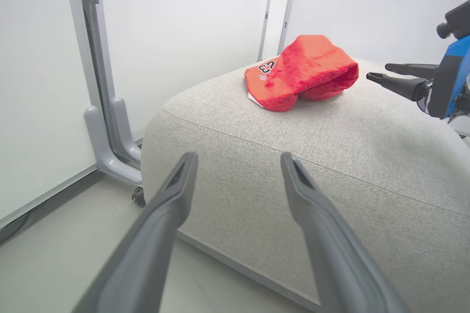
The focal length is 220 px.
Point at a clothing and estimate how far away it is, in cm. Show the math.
Pixel: (308, 64)
Edge pixels: (246, 87), (348, 56)
Apparent span = √((348 - 246)² + (87 - 56)²) = 107 px
Real span ≈ 16.6 cm
Distance = focal length × real span / apparent span = 220 × 16.6 / 107 = 34.1 cm
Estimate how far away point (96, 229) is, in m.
0.518
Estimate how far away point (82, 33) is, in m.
0.466
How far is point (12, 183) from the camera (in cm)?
42.5
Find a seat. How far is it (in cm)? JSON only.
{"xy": [362, 168], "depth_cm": 26.4}
